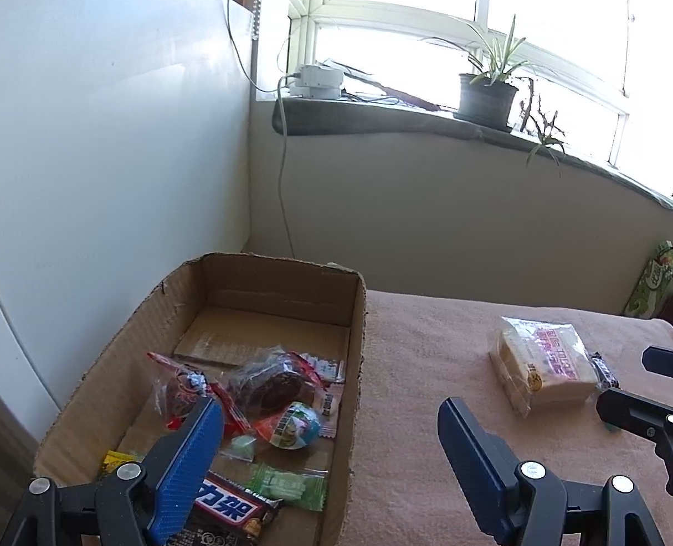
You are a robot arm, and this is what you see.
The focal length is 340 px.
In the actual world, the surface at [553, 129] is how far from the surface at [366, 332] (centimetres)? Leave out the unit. 53.6
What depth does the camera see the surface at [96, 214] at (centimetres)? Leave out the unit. 23.7
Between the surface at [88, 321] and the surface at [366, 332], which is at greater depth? surface at [366, 332]
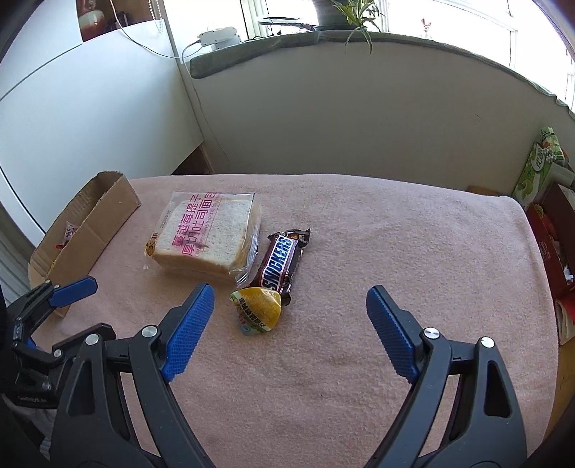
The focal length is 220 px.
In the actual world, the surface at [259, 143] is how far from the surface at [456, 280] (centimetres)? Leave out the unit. 66.4
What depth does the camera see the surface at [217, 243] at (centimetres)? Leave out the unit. 19.1
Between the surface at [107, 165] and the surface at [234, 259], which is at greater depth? surface at [107, 165]
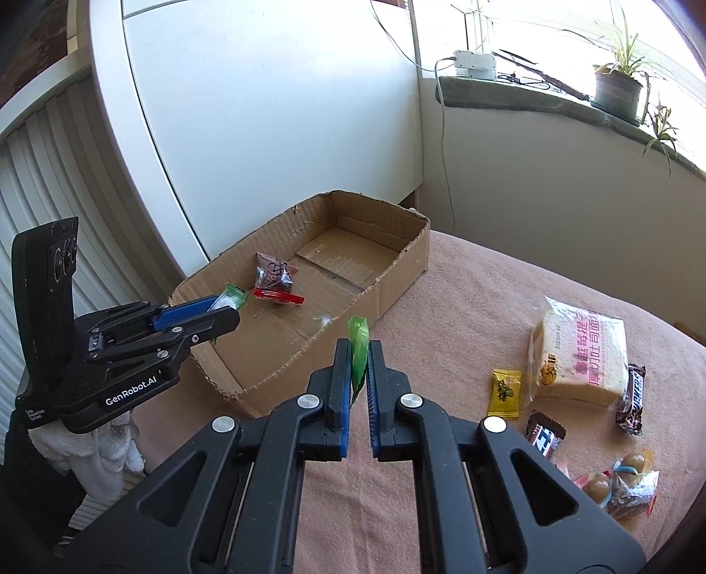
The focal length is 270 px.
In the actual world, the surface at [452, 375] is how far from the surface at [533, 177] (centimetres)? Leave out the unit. 55.6
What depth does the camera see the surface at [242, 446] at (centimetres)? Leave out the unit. 6.2
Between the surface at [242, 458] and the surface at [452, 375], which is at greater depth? surface at [452, 375]
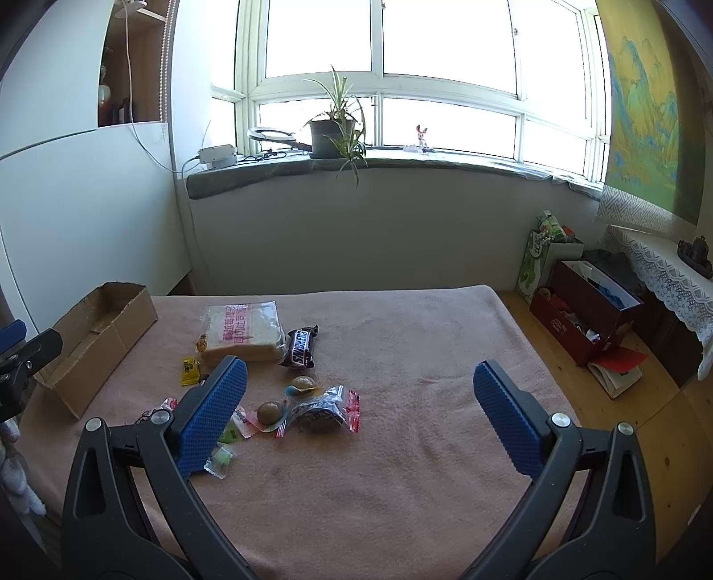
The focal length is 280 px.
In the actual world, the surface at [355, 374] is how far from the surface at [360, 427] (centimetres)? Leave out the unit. 7.2
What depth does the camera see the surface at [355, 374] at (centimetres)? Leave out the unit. 30.4
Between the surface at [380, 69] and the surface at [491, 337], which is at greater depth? surface at [380, 69]
